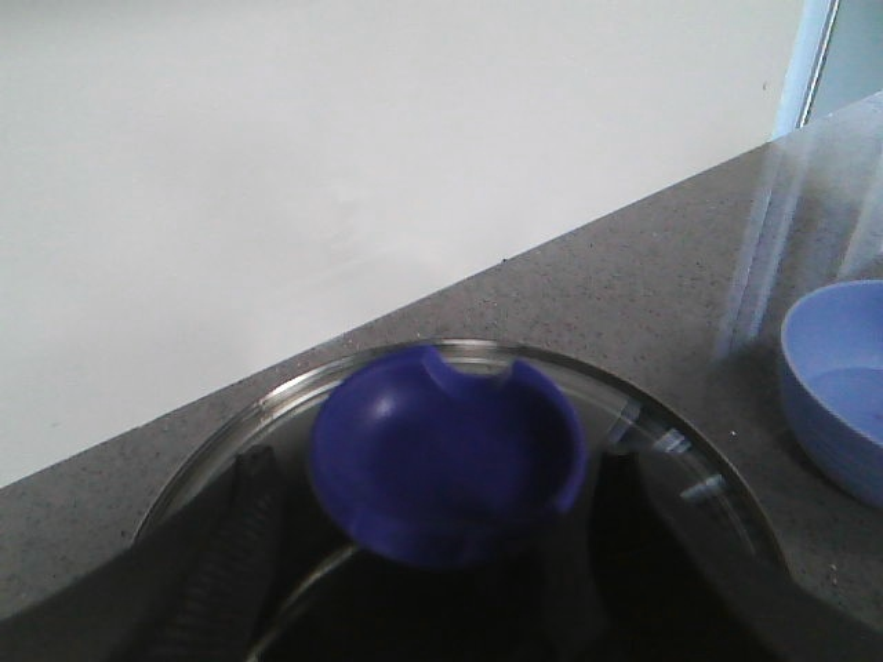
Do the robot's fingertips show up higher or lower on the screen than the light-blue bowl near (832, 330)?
Lower

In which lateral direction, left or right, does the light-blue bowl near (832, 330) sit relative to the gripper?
Right

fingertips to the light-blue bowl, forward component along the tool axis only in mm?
276 millimetres

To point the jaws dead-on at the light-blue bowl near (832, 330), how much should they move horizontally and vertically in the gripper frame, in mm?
Right: 236 millimetres, down: 86 millimetres

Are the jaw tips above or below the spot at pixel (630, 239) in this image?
Below

